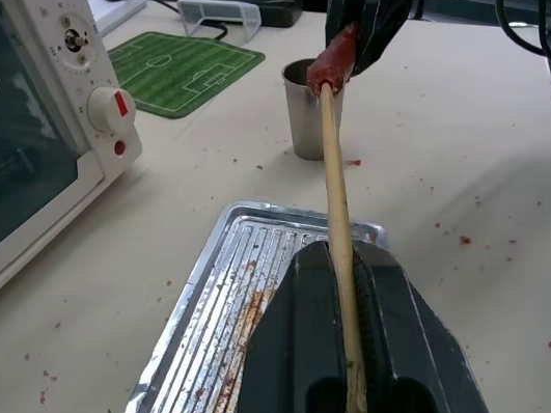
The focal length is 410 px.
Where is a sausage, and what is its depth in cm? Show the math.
Position in the image: (333, 66)
Edge pixels: (324, 50), (352, 71)
Span in the image = √((352 - 324)² + (71 - 50)²) = 35 px
Real span ≈ 1.5 cm
Distance = focal length · real span / span in the image = 410 · 1.5 / 35 = 17.6 cm
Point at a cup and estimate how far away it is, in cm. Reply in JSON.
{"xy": [303, 104], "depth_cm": 36.9}
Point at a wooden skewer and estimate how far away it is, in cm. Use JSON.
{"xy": [356, 412], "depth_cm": 6.7}
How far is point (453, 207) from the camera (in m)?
0.36
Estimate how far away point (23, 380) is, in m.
0.26
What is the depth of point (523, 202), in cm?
35.7
